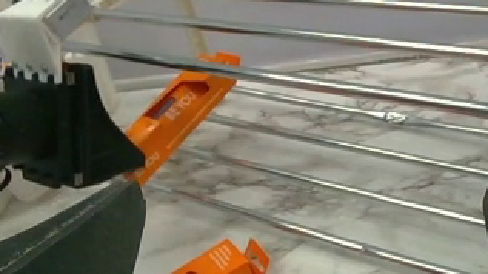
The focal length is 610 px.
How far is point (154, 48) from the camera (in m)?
0.853
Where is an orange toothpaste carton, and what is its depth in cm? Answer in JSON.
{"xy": [193, 96], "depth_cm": 62.2}
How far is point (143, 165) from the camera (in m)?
0.561
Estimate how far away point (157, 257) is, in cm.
57.1
